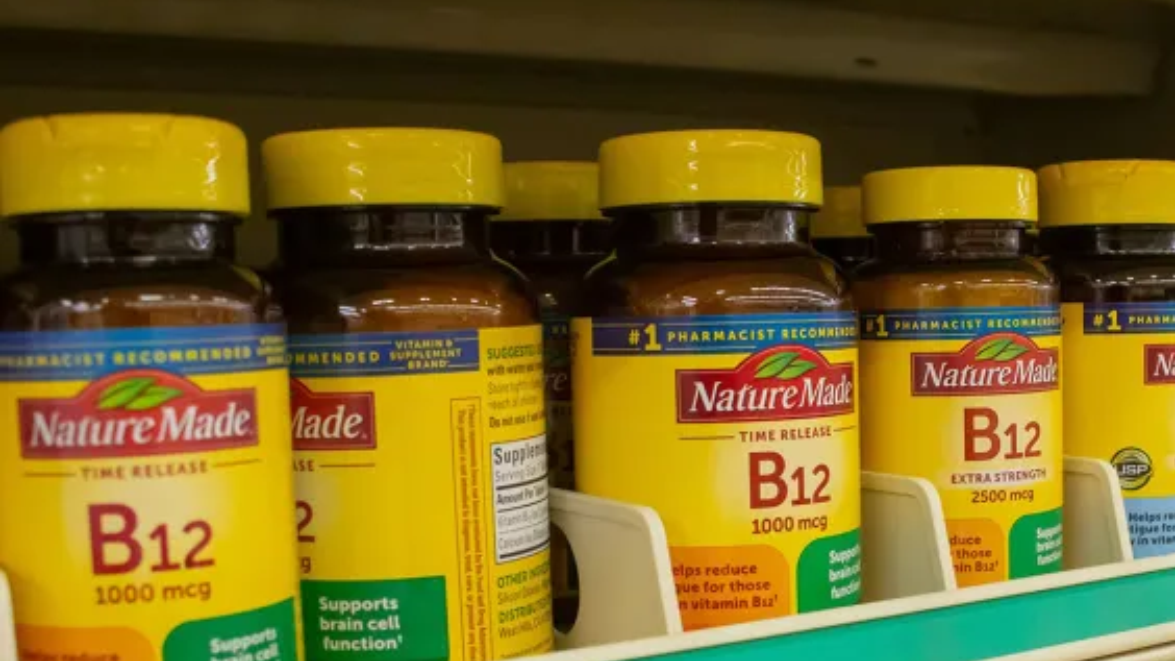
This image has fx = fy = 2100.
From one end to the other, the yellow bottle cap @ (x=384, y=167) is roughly 5.1 centimeters.
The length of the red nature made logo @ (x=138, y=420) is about 4.5 centimeters.
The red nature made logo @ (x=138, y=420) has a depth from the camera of 40.4 centimeters.
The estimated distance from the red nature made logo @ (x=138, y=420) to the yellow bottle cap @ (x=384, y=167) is 8.2 centimeters.
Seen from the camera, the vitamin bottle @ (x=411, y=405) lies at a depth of 44.4 centimeters.
